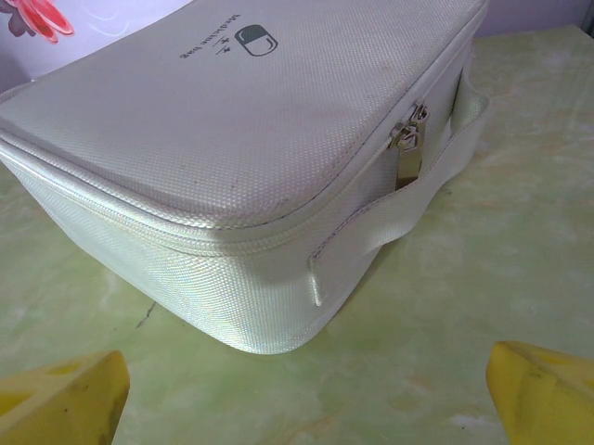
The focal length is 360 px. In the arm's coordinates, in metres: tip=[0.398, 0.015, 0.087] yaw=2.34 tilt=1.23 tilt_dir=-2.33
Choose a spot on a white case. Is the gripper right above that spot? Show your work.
White case: at (207, 153)
Where the gripper would land: below the picture
Error right in the picture ~ -0.032 m
Error up in the picture ~ 0.070 m
Picture right, in the arm's axes = (cos(yaw), sin(yaw)) = (cos(2.34), sin(2.34)) = (-0.696, 0.718)
Picture up, in the arm's axes = (-sin(yaw), cos(yaw)) = (-0.718, -0.696)
Move = error right * picture right + error up * picture up = -0.032 * (-0.696, 0.718) + 0.070 * (-0.718, -0.696) = (-0.028, -0.072) m
Goal = tip + move = (0.398, 0.015) + (-0.028, -0.072) = (0.370, -0.057) m
Length of the move = sqrt((-0.028)**2 + (-0.072)**2) = 0.077 m
Lined up (within 0.02 m)? 0.077 >= 0.02, so no
